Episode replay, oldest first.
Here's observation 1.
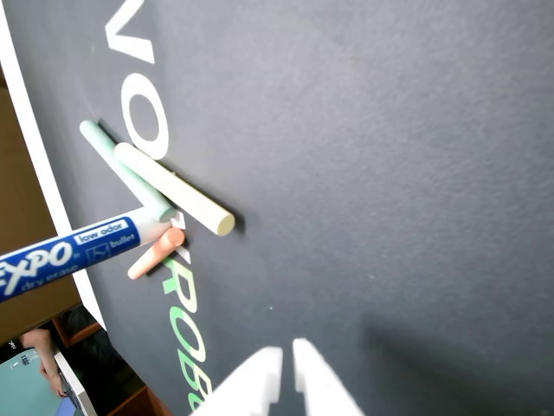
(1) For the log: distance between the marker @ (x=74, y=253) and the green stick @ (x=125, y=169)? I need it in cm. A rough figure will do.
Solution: 5cm
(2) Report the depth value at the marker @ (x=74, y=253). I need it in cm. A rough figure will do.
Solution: 13cm
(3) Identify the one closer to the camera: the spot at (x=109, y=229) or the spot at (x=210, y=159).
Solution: the spot at (x=210, y=159)
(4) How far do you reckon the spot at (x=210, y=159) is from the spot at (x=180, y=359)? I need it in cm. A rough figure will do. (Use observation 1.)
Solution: 17cm
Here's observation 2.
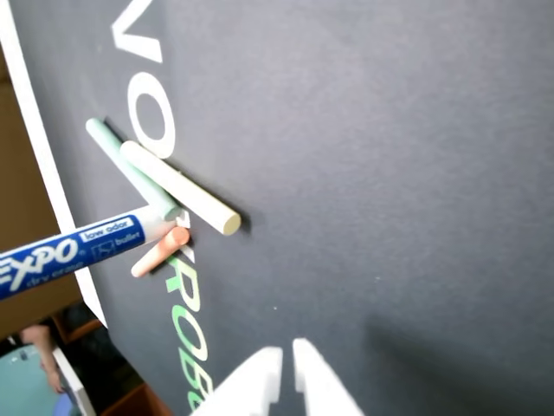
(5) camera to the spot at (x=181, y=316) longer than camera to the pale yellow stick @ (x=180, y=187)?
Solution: yes
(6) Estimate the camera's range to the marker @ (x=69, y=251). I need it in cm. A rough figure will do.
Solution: 13cm
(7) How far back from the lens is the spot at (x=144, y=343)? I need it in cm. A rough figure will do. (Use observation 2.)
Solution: 28cm
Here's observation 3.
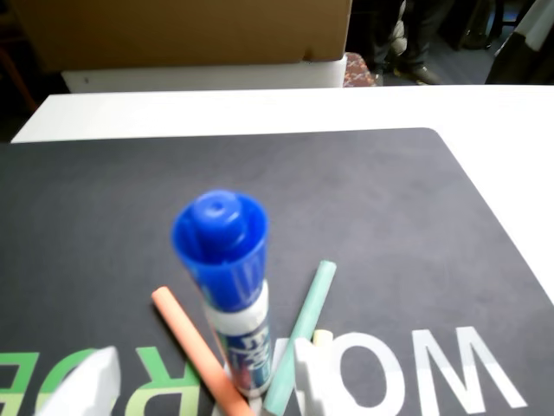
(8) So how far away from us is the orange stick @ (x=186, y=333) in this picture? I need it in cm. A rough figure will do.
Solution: 15cm
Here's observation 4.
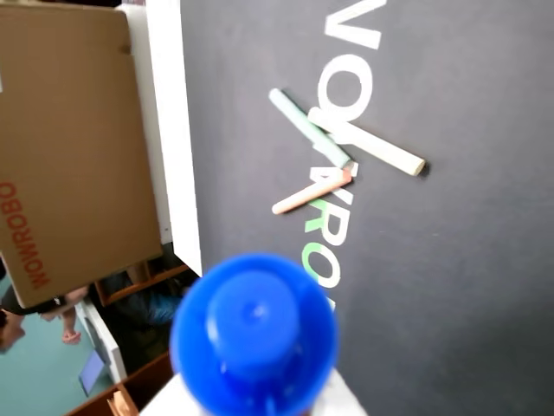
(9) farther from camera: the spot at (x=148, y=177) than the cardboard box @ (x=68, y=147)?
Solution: yes
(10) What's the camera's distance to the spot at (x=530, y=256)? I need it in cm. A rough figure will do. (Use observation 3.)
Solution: 19cm
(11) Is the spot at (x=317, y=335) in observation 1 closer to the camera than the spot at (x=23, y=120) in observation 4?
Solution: yes
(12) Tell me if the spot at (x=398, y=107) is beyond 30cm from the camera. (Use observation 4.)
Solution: no
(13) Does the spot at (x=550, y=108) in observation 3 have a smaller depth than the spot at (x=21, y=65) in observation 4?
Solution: yes
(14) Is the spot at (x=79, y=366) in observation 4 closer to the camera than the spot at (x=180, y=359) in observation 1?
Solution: no
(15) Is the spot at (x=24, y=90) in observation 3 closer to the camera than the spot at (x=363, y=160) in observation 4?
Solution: no
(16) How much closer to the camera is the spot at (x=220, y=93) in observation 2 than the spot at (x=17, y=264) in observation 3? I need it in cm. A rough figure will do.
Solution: 8cm
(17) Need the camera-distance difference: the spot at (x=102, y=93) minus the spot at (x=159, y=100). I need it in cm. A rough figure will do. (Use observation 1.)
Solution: 3cm
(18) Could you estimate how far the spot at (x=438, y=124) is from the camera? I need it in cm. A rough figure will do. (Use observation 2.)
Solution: 6cm
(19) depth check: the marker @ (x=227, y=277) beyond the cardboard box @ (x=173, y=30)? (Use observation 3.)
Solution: no
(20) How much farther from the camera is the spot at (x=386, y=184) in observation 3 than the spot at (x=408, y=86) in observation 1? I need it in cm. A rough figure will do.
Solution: 16cm
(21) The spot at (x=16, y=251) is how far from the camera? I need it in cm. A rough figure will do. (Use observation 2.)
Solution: 12cm
